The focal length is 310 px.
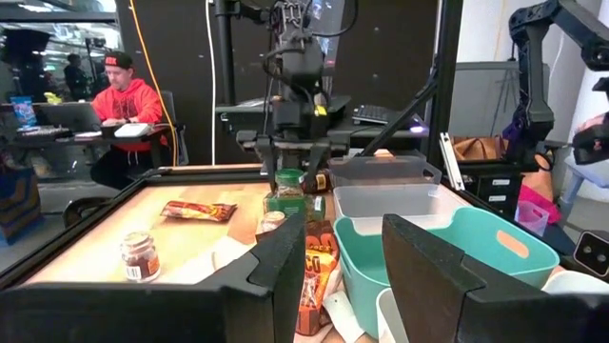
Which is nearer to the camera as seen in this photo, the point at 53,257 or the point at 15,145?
the point at 53,257

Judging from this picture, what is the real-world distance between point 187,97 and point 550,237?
10.068 feet

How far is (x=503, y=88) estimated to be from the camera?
4.333 feet

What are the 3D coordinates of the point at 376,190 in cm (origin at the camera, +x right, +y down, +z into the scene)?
(11.6, 2.5, 51.9)

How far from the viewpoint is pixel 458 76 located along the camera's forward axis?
130.2 centimetres

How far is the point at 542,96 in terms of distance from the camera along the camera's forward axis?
2.536ft

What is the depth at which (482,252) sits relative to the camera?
390mm

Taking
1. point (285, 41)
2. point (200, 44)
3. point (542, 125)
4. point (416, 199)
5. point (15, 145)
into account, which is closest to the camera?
point (285, 41)

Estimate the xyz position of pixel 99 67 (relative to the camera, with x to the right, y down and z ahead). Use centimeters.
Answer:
(-218.9, -113.7, 320.8)

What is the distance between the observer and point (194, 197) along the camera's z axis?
27.08 inches

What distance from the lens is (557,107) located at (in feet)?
8.852

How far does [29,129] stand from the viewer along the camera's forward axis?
2.221 meters

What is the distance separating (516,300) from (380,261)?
385 mm

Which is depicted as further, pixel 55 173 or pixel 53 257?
pixel 55 173

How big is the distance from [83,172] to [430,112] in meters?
3.535

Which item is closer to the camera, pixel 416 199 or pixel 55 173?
pixel 416 199

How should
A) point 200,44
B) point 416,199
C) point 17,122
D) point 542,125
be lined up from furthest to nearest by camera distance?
point 200,44, point 17,122, point 542,125, point 416,199

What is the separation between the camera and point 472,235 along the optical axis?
40.3cm

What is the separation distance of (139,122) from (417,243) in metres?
2.754

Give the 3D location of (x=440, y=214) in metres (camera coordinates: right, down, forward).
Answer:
(0.234, 0.070, 0.542)

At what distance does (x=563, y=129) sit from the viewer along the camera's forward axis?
271.6cm

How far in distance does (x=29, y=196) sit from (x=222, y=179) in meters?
3.015

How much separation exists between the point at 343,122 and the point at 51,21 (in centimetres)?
355.3
